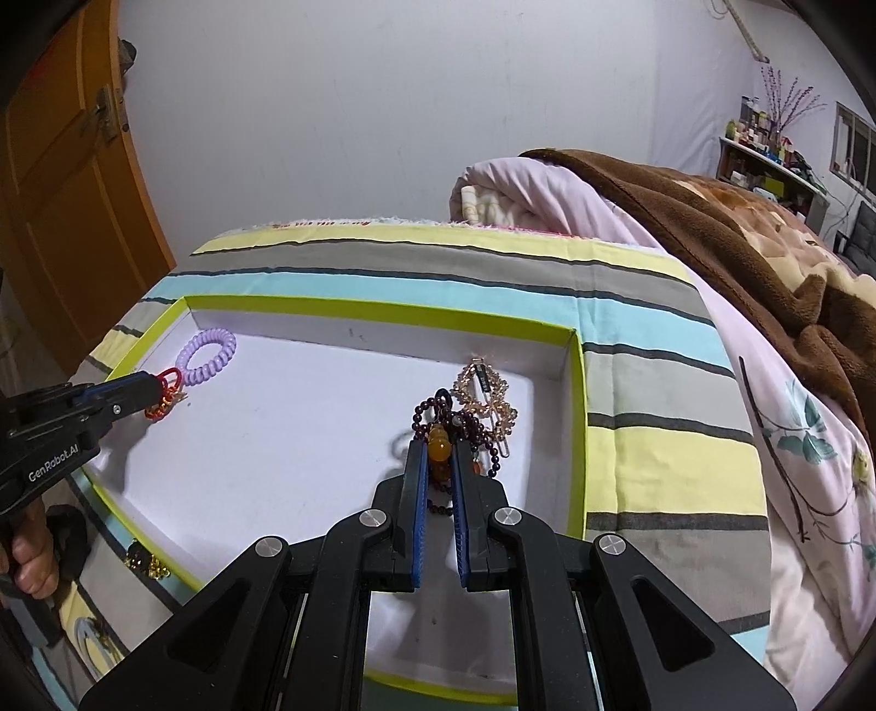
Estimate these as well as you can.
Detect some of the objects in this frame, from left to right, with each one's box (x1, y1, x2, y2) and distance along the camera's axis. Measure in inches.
1. striped cloth: [72, 222, 770, 660]; 4.8 in
2. white box with green rim: [87, 295, 586, 703]; 6.5 in
3. purple coil hair tie: [176, 328, 237, 386]; 8.1 in
4. gold beaded hair clip: [451, 357, 518, 458]; 5.9 in

